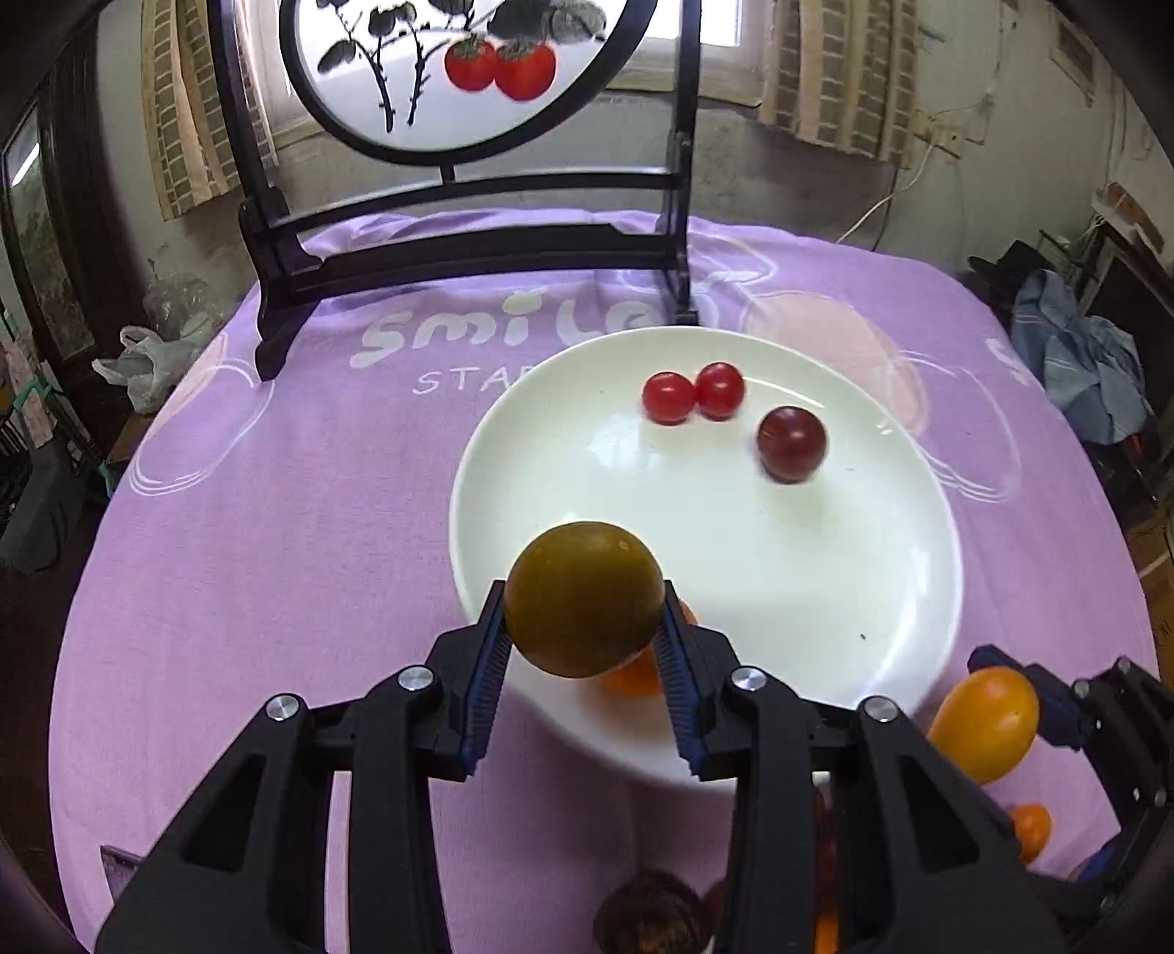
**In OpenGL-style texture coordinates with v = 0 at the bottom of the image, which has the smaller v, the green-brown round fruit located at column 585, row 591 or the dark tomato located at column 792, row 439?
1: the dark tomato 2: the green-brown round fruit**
2

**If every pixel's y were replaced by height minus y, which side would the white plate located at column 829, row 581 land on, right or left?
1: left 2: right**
2

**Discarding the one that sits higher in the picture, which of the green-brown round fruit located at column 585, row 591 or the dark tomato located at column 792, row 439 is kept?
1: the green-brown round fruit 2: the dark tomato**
1

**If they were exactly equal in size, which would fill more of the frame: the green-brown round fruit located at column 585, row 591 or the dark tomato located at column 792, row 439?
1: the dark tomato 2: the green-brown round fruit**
2

